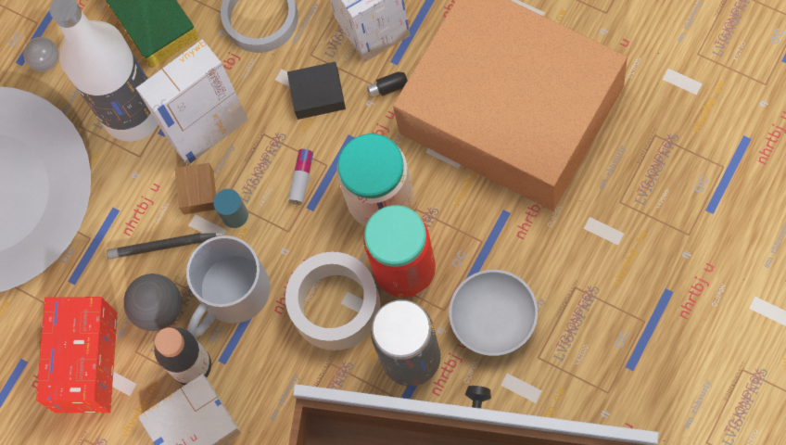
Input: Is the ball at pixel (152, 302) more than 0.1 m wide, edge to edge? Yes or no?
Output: No.
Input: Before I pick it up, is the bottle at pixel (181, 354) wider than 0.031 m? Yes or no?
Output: Yes.
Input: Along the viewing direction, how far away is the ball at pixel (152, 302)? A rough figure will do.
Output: Approximately 1.9 m.
